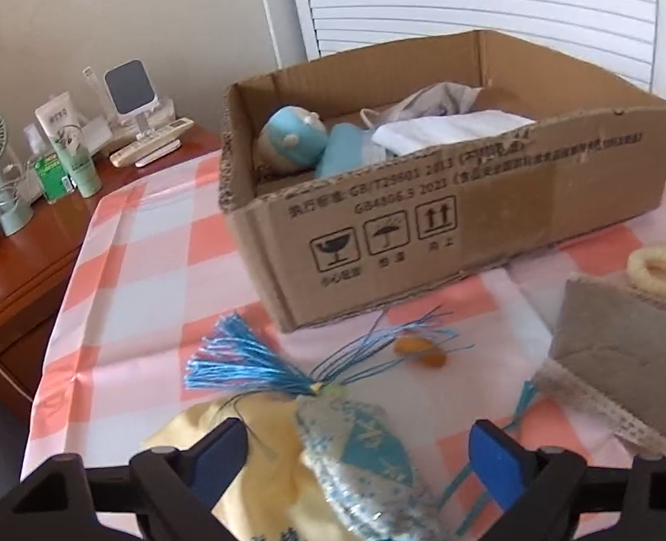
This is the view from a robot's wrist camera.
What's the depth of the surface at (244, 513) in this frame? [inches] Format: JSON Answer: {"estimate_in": 5.6}
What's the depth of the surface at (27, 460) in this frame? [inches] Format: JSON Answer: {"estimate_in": 7.9}
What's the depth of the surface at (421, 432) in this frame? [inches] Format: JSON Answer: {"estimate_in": 6.8}
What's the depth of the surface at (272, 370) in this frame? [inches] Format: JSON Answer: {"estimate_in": 8.2}
